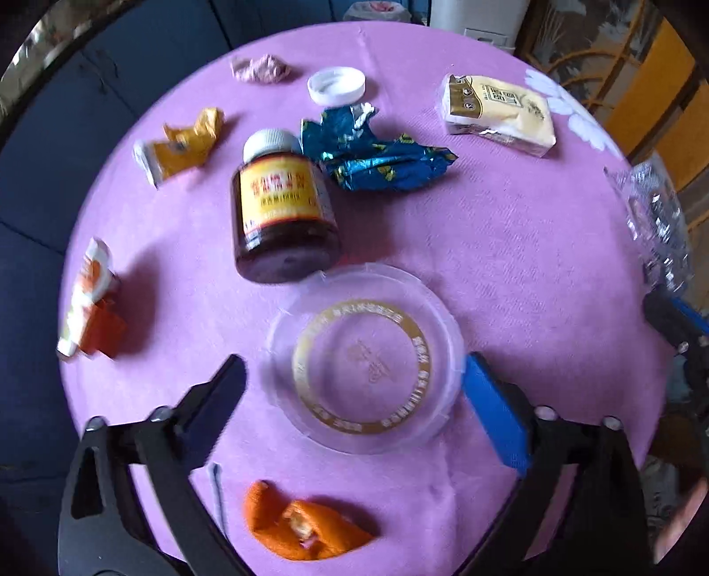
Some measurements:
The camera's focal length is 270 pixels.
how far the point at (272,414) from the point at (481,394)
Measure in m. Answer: Around 0.090 m.
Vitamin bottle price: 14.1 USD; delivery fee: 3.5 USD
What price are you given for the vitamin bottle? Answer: The vitamin bottle's price is 14.1 USD.
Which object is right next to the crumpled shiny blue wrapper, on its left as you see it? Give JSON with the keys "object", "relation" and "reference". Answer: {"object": "brown bottle with a white cap", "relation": "next to", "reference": "crumpled shiny blue wrapper"}
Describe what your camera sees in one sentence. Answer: A round table with a purple cover holds a brown bottle with a white cap, a clear round plastic lid, crumpled wrappers, a packet and a piece of orange peel, with black gripper fingers at the edge of the view.
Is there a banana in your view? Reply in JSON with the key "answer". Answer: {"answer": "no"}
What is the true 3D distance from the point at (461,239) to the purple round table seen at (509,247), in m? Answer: Roughly 0.027 m in a straight line.
